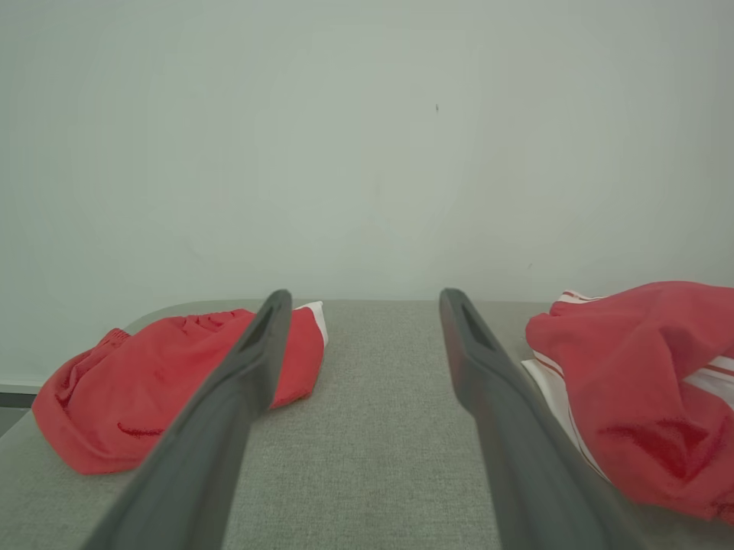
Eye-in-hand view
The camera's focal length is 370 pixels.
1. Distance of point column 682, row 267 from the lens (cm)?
Approximately 64.2 cm.
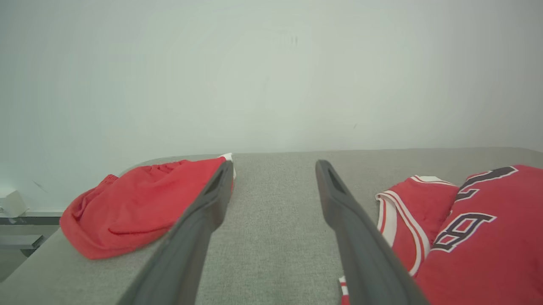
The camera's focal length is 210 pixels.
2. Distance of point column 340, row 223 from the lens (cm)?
Approximately 7.9 cm.
